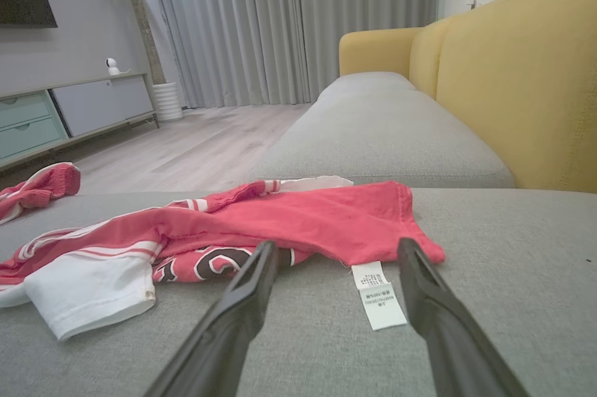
the label located at (381, 294) measured width	1 in
lens-to-label located at (381, 294) distance	9 in
